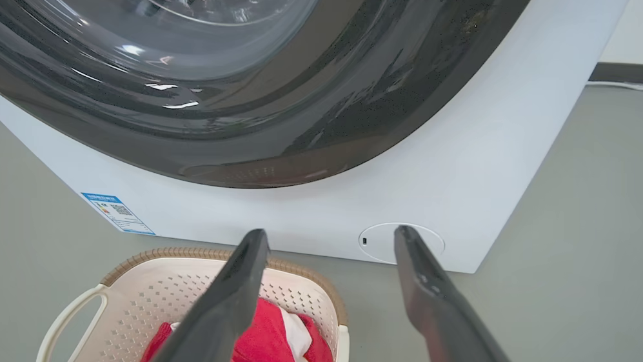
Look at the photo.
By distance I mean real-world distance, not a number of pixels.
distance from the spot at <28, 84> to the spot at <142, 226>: 299 mm.
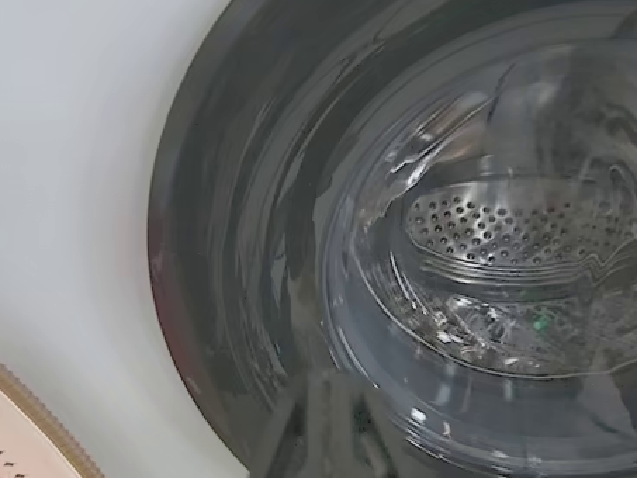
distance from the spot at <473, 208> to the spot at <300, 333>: 136 mm.
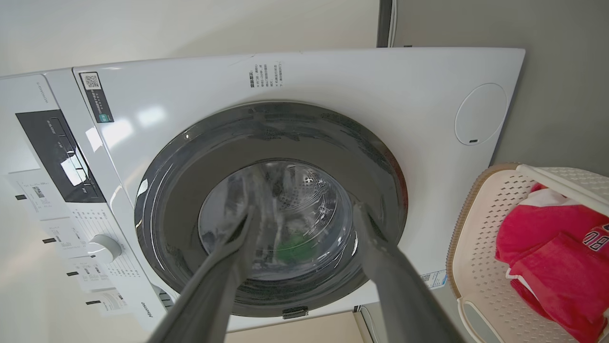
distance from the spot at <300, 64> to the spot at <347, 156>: 145 mm.
